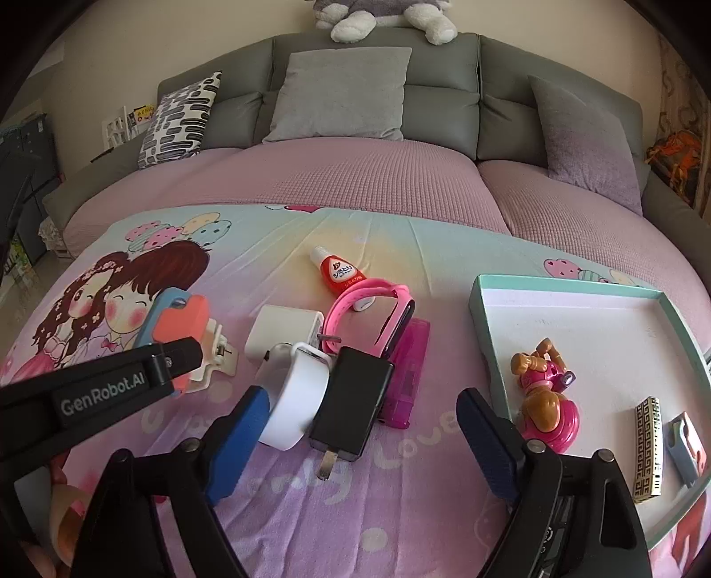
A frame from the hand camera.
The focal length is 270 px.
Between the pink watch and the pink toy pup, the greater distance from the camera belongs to the pink watch.
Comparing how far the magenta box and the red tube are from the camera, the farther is the red tube.
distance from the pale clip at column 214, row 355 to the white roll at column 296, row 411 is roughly 8 centimetres
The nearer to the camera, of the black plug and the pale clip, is the black plug.
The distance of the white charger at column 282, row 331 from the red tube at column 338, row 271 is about 7 centimetres.
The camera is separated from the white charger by 17 centimetres.
